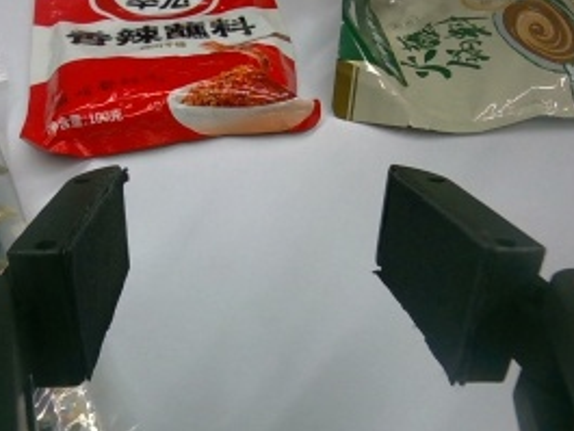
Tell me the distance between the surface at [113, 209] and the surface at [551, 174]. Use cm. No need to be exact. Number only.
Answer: 22
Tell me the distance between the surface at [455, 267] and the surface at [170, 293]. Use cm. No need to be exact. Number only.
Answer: 13
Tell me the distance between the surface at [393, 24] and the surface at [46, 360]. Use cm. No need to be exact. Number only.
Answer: 29
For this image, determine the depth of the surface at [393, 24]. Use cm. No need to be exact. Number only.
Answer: 30
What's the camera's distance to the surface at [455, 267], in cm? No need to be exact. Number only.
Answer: 9
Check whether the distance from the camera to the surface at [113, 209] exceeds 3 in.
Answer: yep
